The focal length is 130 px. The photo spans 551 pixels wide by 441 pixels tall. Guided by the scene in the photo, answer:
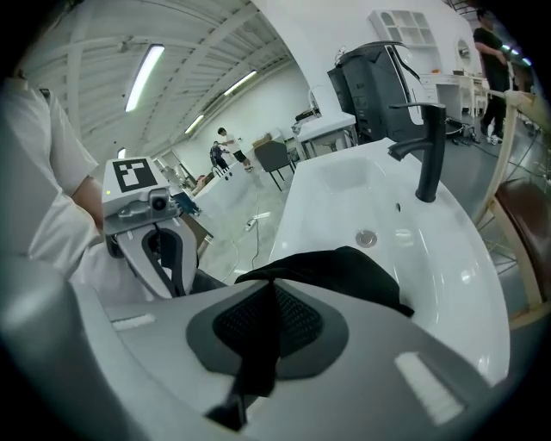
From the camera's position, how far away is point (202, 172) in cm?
495.2

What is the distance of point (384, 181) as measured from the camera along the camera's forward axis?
293 mm

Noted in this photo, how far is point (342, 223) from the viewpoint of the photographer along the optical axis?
391mm

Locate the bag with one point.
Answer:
(344, 269)

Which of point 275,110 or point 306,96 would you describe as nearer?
point 306,96

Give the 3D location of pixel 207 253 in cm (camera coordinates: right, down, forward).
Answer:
(-109.0, 63.7, 201.8)

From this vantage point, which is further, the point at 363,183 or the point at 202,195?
the point at 202,195

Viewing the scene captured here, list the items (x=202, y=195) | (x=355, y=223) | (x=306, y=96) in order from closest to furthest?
1. (x=355, y=223)
2. (x=202, y=195)
3. (x=306, y=96)

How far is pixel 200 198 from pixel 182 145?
3908mm

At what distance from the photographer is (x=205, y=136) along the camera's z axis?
441.9 cm

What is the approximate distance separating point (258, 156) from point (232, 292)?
182.9cm

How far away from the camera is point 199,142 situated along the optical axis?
4563mm

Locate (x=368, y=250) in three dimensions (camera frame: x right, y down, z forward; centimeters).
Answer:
(26.0, 9.3, 30.0)

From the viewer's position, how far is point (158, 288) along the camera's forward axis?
0.09m

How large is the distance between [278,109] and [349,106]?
3.11m

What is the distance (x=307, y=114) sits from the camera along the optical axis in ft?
6.73

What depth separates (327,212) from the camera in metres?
0.44

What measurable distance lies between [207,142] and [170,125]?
1.59 meters
